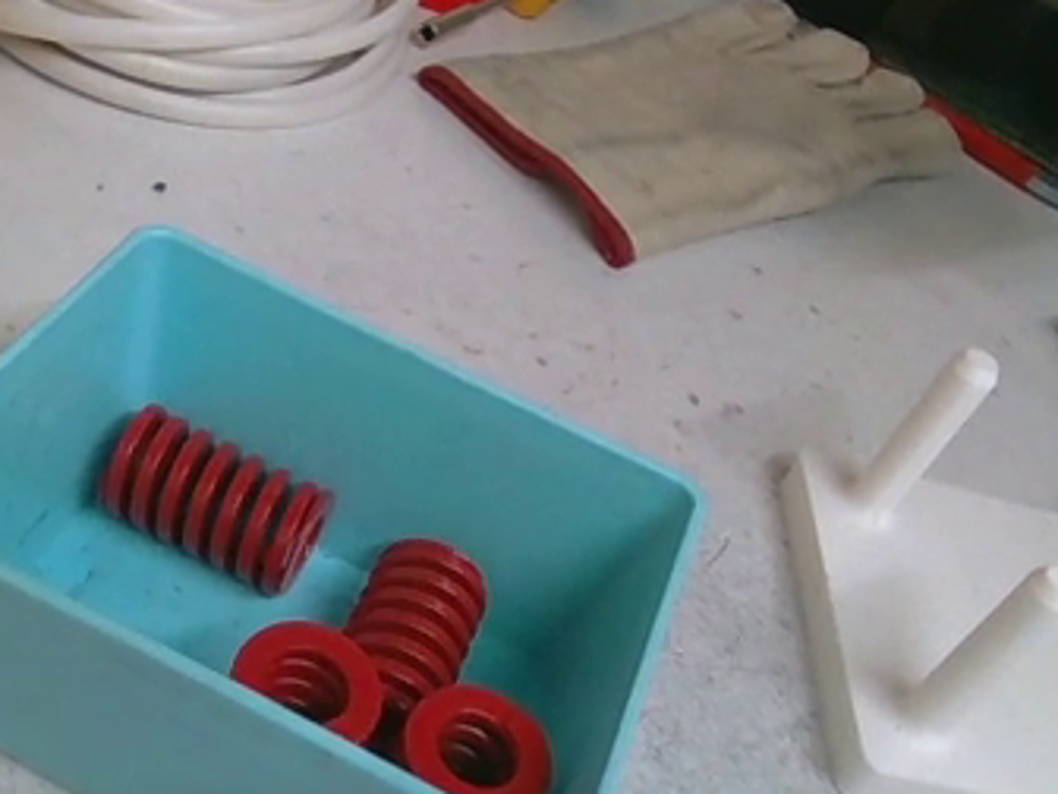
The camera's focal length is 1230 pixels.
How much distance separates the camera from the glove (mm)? 517 millimetres
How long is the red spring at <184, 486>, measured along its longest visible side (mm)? 54 millimetres
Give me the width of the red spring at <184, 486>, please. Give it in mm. 28 millimetres
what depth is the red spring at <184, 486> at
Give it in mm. 295 millimetres
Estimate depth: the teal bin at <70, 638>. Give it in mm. 216 millimetres
